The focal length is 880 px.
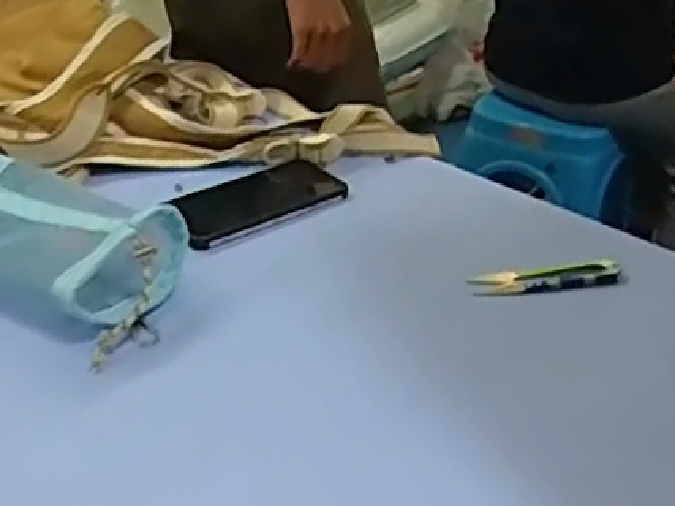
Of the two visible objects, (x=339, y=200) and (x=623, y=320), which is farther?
(x=339, y=200)

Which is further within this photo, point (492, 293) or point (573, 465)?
point (492, 293)

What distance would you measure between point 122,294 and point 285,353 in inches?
5.45

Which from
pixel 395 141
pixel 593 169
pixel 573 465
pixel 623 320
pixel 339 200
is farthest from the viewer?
pixel 593 169

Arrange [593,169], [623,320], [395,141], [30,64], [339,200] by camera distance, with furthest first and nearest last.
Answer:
[593,169] → [30,64] → [395,141] → [339,200] → [623,320]

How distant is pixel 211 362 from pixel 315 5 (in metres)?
0.641

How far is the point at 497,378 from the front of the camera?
0.614 meters

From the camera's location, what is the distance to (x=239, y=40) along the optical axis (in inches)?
51.03

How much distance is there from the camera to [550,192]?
67.86 inches

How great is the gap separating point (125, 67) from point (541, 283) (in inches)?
19.41

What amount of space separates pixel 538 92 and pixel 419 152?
0.976m

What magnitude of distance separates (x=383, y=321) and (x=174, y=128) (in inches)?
12.85

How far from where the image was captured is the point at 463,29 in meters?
2.738

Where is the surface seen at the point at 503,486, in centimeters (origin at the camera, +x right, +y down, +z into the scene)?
(10.2, 14.3, 53.6)

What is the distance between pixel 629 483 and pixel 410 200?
354 mm

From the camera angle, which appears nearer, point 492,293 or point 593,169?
point 492,293

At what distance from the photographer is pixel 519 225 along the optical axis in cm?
76.2

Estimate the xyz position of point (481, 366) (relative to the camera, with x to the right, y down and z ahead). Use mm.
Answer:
(102, 80, 625)

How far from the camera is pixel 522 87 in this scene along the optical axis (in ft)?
5.839

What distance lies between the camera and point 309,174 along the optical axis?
862 millimetres

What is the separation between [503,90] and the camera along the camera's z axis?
1.838m

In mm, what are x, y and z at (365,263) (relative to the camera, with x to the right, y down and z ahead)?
(23, 9, 726)

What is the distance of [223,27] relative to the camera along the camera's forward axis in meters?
1.302
